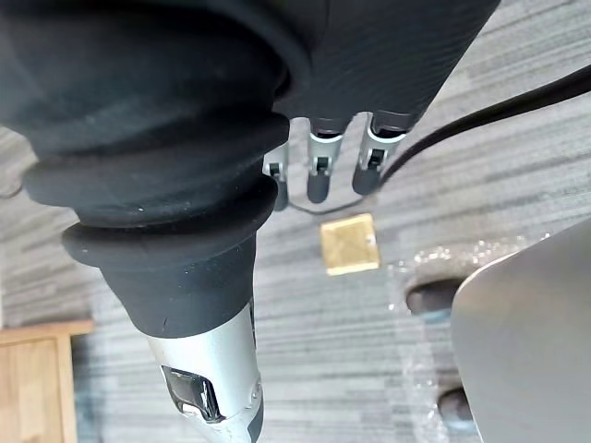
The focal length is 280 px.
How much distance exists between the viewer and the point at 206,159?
0.047 m

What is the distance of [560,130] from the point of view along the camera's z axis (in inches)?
19.50

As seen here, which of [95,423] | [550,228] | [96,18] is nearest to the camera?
[96,18]

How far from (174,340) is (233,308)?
0.014 metres

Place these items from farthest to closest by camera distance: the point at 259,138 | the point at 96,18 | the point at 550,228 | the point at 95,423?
the point at 95,423 > the point at 550,228 > the point at 259,138 > the point at 96,18

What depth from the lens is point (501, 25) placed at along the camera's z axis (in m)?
0.540

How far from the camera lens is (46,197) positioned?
0.158 ft

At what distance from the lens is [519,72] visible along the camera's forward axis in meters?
0.523

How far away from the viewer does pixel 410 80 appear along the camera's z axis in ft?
0.251

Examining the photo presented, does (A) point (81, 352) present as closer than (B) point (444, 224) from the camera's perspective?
No

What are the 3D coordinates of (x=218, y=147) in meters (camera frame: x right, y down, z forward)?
(-0.012, -0.014, 0.047)

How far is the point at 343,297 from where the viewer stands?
59.7 cm

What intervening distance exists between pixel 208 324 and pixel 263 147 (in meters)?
0.041

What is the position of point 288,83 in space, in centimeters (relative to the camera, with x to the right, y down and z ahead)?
(0.0, -3.5, 6.6)

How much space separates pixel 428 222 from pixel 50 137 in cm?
59.9

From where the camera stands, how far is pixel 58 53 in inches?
1.31

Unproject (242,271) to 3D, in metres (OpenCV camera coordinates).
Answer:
(-0.011, 0.009, 0.066)

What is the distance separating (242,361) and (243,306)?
0.051 feet

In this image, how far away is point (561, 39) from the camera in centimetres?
50.4

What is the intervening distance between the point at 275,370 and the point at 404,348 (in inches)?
11.17

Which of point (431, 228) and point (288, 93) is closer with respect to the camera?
point (288, 93)

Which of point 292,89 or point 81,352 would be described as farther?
point 81,352

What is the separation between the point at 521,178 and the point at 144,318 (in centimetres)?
64.5
